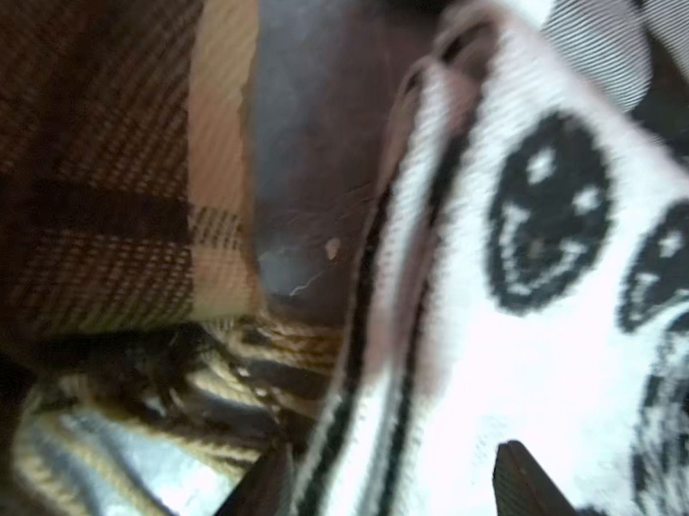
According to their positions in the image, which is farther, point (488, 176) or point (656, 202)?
point (656, 202)

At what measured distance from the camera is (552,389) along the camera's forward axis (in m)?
0.141

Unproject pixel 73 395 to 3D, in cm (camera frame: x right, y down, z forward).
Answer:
(-6.5, 3.1, 10.5)

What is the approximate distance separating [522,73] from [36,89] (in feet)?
0.371

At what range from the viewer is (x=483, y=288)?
0.113 m

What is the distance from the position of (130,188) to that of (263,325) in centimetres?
5.7

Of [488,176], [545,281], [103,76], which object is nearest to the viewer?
[103,76]

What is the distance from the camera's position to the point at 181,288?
0.303 feet

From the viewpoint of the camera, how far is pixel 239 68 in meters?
0.092

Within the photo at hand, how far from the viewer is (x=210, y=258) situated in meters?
0.094

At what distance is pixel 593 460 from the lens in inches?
6.55

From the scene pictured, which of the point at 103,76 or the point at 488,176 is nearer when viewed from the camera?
the point at 103,76

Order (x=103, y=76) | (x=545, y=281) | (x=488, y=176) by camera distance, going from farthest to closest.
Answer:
1. (x=545, y=281)
2. (x=488, y=176)
3. (x=103, y=76)

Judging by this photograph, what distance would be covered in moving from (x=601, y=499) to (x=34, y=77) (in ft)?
0.807

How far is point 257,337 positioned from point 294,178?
1.95 inches

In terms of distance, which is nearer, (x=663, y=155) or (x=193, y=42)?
(x=193, y=42)

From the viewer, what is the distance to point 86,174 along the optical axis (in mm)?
82

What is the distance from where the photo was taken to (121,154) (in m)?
0.084

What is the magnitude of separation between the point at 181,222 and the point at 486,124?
8.2 cm

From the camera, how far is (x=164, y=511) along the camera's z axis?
0.414ft

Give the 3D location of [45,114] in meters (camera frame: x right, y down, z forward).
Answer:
(-0.055, -0.025, 0.078)

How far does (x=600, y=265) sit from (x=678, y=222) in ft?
0.143

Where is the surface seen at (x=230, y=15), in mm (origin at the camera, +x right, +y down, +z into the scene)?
(-25, -52, 89)
